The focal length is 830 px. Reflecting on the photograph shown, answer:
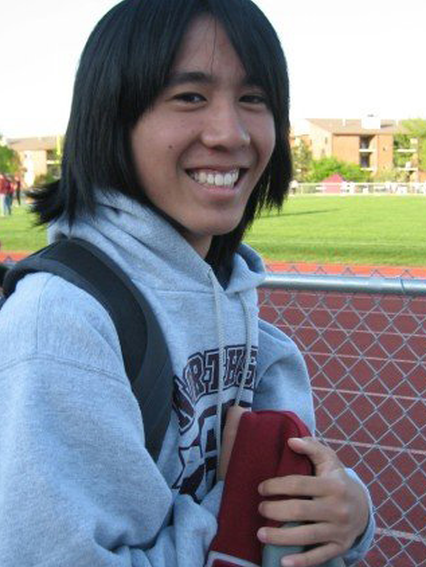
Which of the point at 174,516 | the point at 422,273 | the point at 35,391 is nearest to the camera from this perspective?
the point at 35,391

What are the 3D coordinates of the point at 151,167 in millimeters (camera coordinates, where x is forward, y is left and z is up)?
(1110, 82, 154)

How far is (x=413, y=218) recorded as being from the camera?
25.9 metres

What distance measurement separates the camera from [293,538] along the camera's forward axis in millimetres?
973

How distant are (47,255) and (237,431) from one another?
0.33 meters

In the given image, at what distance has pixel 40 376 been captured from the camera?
86 centimetres

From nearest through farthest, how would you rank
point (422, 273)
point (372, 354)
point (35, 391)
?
point (35, 391) < point (372, 354) < point (422, 273)

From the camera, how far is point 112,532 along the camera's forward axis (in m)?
0.89

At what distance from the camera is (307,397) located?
140 cm

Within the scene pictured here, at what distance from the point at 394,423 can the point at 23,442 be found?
15.4 feet

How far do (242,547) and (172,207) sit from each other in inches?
18.0

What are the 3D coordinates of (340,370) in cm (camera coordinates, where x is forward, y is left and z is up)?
(672, -103, -70)

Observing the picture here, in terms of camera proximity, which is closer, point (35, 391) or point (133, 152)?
point (35, 391)

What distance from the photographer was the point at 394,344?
752cm

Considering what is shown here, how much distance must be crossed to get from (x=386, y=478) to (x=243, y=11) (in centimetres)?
368

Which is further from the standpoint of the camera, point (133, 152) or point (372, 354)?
point (372, 354)

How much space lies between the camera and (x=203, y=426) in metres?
1.15

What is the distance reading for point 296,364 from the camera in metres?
1.42

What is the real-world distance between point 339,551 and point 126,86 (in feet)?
2.11

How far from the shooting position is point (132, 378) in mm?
978

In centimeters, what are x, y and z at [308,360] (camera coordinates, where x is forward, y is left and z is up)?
(691, -79, -64)

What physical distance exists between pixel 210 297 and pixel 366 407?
470 centimetres
